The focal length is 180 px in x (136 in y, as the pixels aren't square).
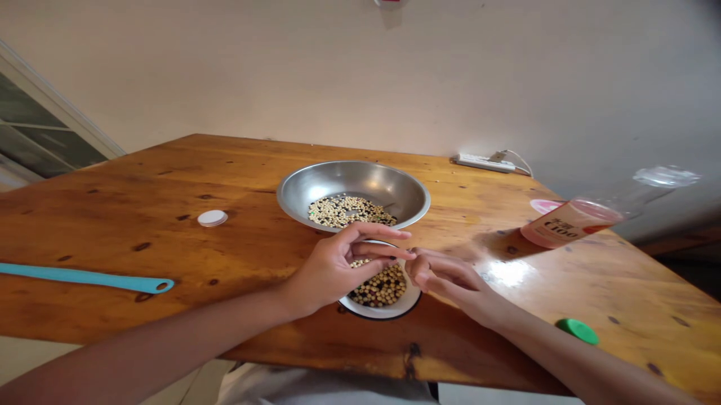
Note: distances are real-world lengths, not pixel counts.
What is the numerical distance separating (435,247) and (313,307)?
0.748 feet

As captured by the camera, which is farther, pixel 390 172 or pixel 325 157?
pixel 325 157

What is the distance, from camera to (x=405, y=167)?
545 millimetres

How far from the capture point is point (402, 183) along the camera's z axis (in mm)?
327

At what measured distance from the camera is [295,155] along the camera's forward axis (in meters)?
0.560

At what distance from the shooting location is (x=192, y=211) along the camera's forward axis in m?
0.322

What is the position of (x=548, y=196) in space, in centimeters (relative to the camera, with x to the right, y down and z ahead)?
(52.9, -2.3, 47.7)

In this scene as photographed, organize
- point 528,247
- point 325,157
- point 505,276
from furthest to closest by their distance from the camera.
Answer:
1. point 325,157
2. point 528,247
3. point 505,276

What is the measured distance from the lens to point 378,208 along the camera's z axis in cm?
36.6

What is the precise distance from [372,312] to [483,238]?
0.271 metres

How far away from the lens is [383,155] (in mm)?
616

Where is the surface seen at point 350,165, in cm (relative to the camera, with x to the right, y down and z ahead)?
(-0.6, -9.5, 33.5)

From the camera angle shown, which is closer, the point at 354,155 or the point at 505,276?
the point at 505,276

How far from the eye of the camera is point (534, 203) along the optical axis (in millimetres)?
437

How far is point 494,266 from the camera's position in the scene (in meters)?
0.280

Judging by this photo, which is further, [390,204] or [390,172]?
[390,204]

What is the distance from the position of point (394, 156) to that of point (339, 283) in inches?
22.82

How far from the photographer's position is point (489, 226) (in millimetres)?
356

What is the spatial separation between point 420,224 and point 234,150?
1.953 feet

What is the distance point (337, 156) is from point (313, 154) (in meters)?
0.078

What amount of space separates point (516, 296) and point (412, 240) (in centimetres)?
16.2

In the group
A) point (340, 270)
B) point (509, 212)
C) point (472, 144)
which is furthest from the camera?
point (472, 144)

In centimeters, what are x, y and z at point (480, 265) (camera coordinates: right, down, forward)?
(20.0, 13.2, 27.8)
